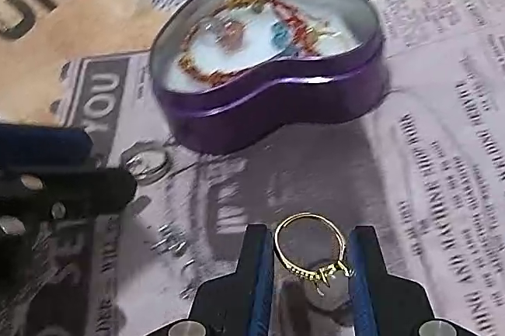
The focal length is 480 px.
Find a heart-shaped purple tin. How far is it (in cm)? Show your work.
Position in the image: (276, 92)
Opposite edges: (153, 81), (378, 20)
Apparent span = sqrt((378 - 153)^2 + (81 - 20)^2) = 233 px
Real span ≈ 9.6 cm
Depth = focal length * real span / apparent span = 480 * 9.6 / 233 = 19.8 cm
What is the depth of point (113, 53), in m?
0.247
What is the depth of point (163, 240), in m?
0.165
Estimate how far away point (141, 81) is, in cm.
23.5
